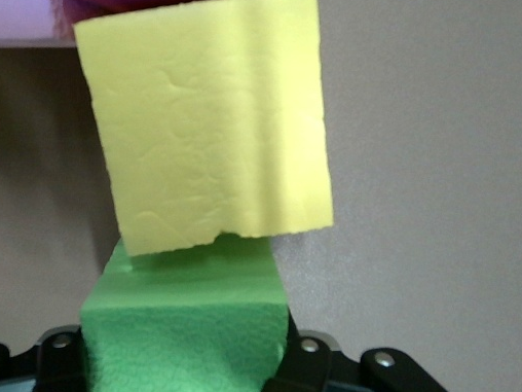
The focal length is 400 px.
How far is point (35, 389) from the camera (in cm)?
8.8
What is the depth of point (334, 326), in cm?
18.4
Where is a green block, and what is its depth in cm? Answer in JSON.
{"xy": [186, 325], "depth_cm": 11.4}
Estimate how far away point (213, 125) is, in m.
0.101
